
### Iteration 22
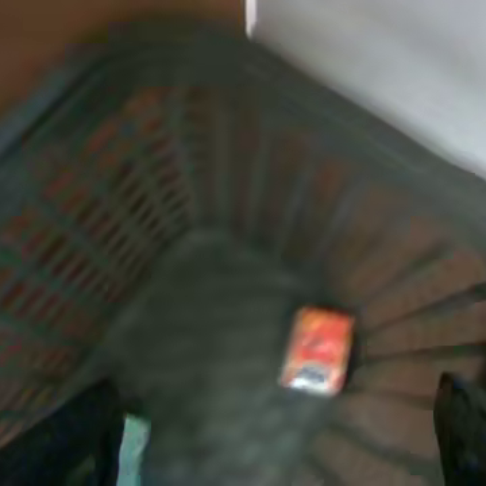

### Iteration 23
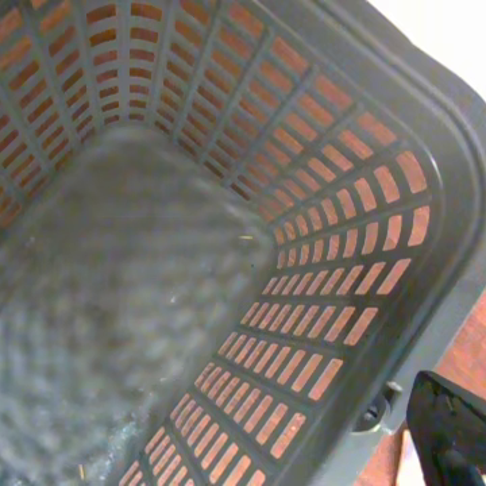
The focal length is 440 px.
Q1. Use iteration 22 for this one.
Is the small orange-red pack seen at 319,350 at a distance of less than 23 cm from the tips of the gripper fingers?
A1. no

